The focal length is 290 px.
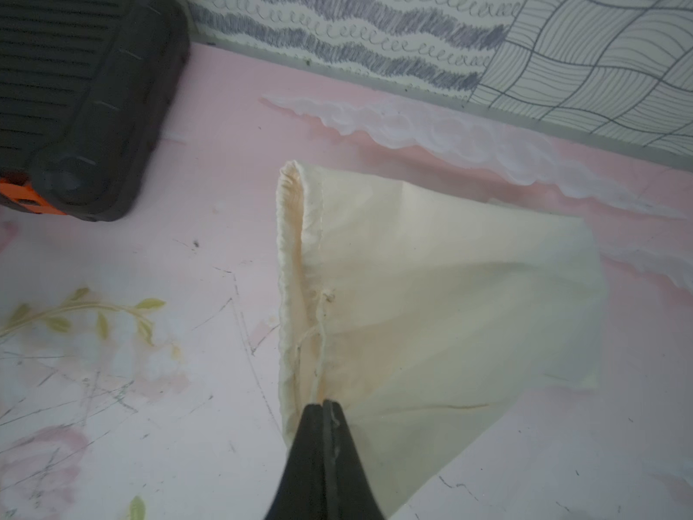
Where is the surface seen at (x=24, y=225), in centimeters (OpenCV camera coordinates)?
(-36.0, -3.5, 28.9)

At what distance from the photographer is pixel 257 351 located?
0.279 metres

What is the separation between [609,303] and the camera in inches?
13.19

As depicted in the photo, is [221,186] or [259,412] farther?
[221,186]

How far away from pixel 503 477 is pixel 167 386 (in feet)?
1.022

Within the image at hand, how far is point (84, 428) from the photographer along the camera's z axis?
0.242 metres

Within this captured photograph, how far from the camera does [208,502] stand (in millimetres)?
239

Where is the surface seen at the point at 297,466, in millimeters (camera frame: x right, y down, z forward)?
(-12, 45, 68)

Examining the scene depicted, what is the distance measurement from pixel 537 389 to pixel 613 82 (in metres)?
0.339

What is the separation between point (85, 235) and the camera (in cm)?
29.4

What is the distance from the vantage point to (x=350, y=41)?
385mm

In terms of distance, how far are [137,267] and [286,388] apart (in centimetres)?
25.5

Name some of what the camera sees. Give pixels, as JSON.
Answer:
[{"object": "soil bag", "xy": [424, 292]}, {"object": "thin cords", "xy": [323, 342]}]

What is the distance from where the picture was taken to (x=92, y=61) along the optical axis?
0.271m

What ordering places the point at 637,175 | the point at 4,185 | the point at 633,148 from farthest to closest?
1. the point at 633,148
2. the point at 637,175
3. the point at 4,185

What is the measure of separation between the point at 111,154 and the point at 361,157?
10.57 inches

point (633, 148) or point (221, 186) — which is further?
point (633, 148)

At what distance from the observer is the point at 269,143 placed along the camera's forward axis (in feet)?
1.162
